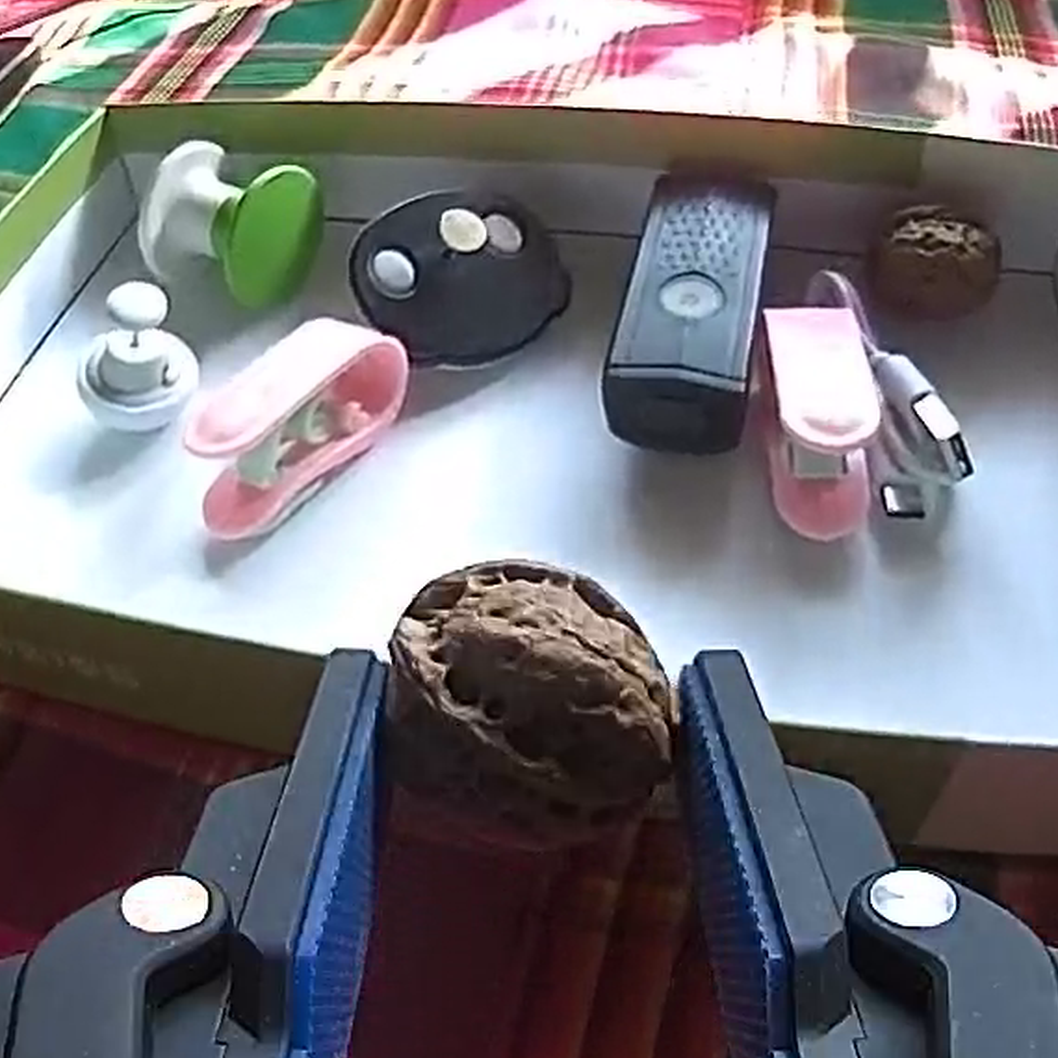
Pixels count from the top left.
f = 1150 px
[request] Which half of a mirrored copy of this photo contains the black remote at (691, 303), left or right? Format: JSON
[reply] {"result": "left"}
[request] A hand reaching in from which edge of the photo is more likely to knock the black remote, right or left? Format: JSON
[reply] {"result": "right"}
